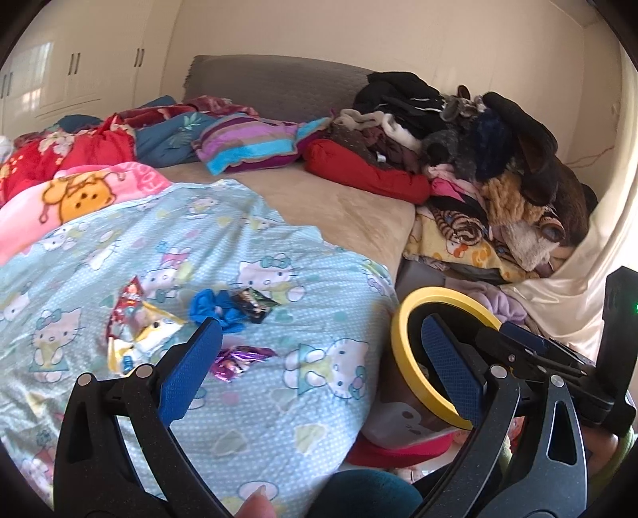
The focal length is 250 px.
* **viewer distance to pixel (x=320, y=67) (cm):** 132
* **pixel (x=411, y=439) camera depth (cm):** 31
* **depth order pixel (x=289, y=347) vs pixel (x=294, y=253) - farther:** pixel (x=294, y=253)
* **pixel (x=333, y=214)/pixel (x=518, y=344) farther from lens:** pixel (x=333, y=214)
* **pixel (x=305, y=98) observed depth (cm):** 139
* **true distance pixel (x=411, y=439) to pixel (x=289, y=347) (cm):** 29
